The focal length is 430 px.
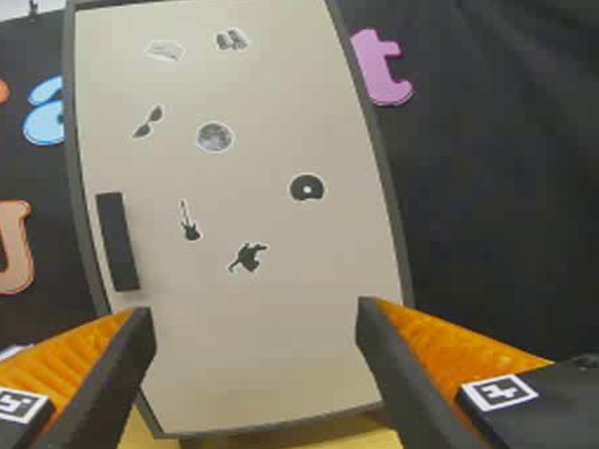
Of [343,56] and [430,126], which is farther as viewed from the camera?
[430,126]

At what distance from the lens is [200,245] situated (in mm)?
591

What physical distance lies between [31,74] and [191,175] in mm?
859

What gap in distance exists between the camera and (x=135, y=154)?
1.871 feet

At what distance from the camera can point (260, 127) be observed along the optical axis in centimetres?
60.8

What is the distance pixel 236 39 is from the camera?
1.967ft

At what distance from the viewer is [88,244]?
1.799 feet

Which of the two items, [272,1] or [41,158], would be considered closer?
[272,1]

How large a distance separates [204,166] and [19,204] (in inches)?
28.64

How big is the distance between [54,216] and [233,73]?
0.722 m

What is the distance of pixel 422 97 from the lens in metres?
1.110

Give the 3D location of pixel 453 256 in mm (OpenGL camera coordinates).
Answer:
(414, -108, -1118)

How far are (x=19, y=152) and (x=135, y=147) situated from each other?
0.687m

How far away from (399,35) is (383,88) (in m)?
0.214

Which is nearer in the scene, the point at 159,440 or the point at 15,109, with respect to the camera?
the point at 159,440

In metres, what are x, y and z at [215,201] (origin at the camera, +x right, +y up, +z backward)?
(-0.116, 0.035, -0.594)

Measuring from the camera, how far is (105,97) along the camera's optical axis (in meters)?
0.560

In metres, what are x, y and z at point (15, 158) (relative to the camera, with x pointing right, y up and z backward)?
(-0.774, 0.184, -0.992)

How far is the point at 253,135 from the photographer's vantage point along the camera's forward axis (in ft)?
1.988

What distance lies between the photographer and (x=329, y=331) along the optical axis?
62.9cm

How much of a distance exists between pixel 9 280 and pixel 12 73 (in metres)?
0.694
